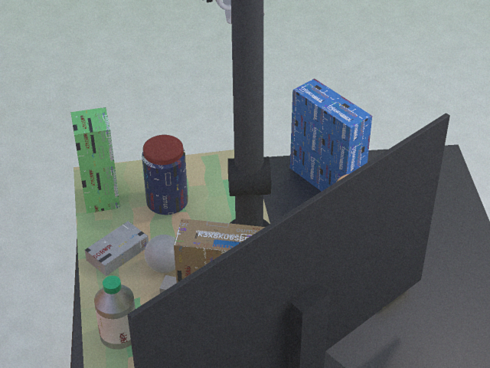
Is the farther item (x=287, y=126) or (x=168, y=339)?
(x=287, y=126)

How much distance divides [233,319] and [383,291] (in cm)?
37.2

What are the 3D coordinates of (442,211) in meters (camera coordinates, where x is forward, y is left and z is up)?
(1.902, -0.395, -0.056)

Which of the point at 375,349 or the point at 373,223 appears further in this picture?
the point at 375,349

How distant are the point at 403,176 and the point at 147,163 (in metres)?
0.592

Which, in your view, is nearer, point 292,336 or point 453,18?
point 292,336

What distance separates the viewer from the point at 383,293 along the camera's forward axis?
5.116ft

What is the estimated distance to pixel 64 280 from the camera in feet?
9.961

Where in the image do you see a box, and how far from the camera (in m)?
(96, 159), 1.814 m

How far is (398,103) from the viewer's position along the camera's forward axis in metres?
3.719

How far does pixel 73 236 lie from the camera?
3.181 m

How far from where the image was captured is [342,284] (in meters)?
1.442

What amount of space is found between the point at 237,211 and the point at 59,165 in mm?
1817

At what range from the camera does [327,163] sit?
1886mm

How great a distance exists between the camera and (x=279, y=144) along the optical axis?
3.534 m

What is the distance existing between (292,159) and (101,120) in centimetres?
41.9

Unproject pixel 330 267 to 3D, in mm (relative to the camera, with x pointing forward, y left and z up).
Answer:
(1388, -124, -122)

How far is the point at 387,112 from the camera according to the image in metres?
3.676
